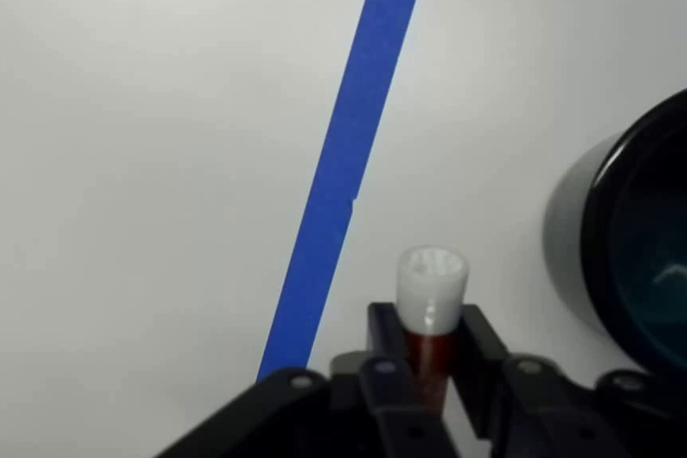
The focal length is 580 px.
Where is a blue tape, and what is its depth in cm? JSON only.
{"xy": [321, 233], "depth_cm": 29.2}
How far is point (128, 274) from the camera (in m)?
0.314
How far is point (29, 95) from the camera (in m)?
0.315
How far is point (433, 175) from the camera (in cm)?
28.0
